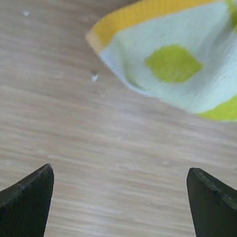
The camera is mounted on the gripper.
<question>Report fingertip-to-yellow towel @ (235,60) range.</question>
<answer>11.6 cm.</answer>
